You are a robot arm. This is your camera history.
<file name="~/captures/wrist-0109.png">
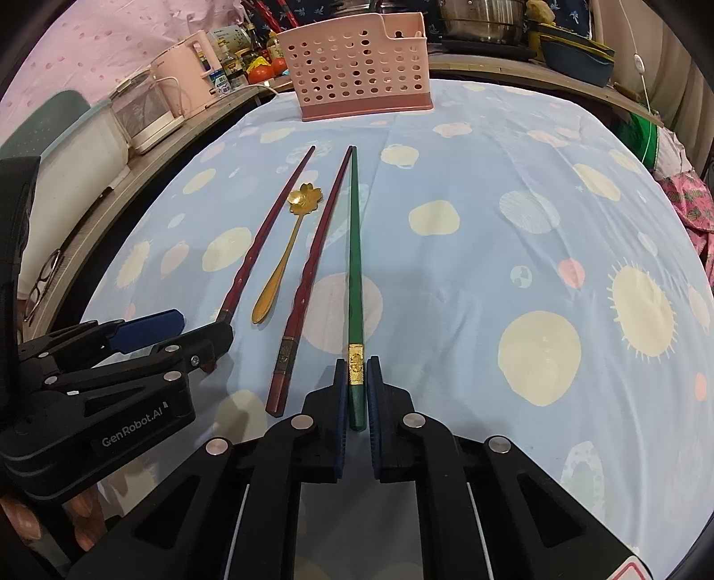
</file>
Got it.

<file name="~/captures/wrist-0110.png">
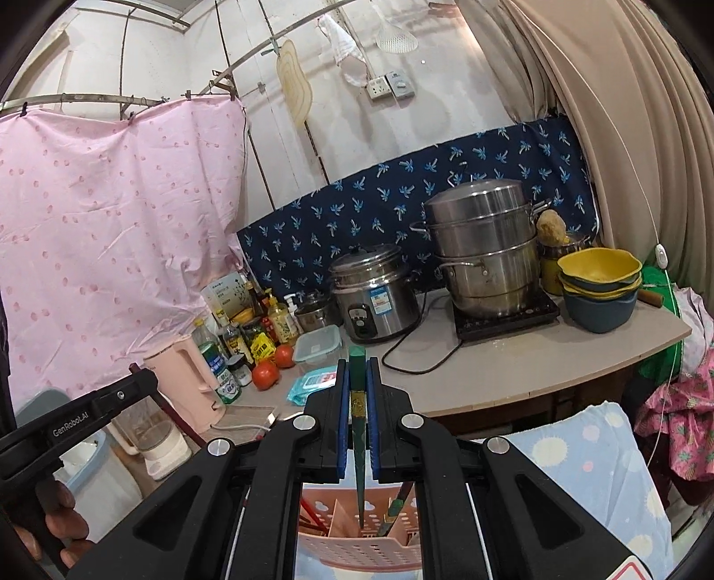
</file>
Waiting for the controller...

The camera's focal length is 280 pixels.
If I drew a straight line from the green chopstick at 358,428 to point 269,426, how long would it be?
~562 millimeters
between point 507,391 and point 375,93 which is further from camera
Point 375,93
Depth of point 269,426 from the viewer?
~574 millimeters
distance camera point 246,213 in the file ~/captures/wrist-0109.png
~217 millimeters
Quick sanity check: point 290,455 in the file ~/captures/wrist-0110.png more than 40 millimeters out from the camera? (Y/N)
Y
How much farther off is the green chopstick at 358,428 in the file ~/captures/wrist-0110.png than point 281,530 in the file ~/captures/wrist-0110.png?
~73 millimeters
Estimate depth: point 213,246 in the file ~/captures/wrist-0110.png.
~1001 millimeters
